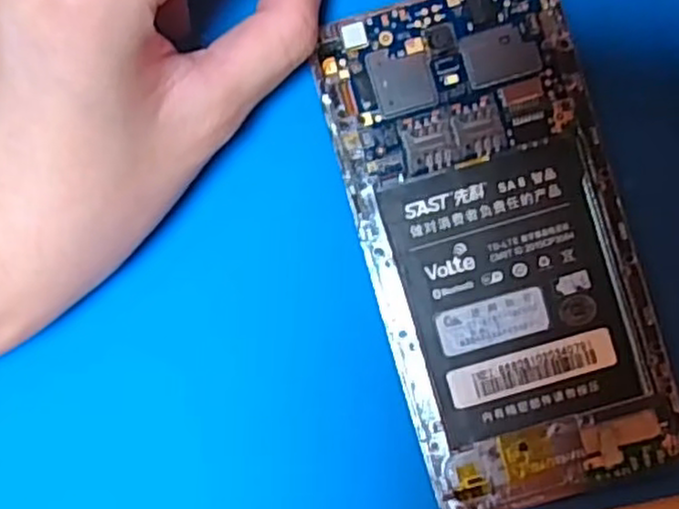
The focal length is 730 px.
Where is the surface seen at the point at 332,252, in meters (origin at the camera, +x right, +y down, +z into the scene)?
(-0.002, 0.000, 0.207)

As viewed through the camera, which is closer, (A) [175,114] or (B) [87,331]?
(A) [175,114]

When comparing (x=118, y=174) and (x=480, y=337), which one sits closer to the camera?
(x=118, y=174)

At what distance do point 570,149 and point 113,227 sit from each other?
121mm

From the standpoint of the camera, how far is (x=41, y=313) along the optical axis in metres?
0.184

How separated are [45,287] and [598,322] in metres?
0.143

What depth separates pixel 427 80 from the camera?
201 millimetres

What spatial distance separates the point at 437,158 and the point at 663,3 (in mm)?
78

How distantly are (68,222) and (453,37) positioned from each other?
4.36 inches

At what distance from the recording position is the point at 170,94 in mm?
175

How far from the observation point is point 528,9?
0.656ft

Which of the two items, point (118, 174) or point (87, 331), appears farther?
point (87, 331)

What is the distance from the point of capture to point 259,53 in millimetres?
183

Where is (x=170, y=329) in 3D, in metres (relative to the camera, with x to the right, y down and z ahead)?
(-0.049, 0.022, 0.212)

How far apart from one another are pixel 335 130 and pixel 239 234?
40 mm

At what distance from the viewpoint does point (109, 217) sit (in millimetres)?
176

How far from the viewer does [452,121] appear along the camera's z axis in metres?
0.200

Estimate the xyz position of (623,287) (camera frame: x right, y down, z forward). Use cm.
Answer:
(7.7, 0.9, 19.7)

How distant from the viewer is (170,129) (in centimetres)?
17.6

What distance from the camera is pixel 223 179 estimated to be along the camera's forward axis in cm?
21.0

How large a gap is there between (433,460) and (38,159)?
0.124 metres
